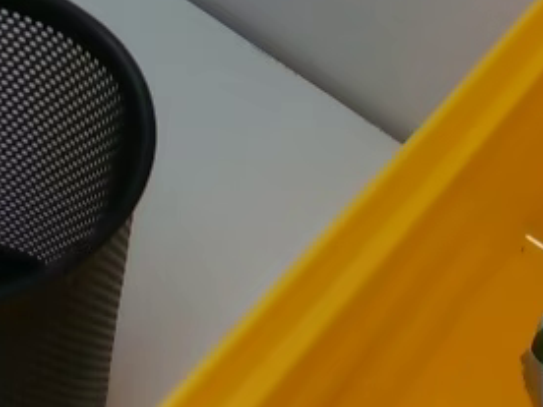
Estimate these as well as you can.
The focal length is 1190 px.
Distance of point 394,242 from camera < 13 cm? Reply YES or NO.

NO

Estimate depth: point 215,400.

About 18.2 cm

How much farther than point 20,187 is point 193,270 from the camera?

About 4.5 cm

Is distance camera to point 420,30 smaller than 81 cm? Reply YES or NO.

YES

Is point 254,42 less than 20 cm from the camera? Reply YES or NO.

NO

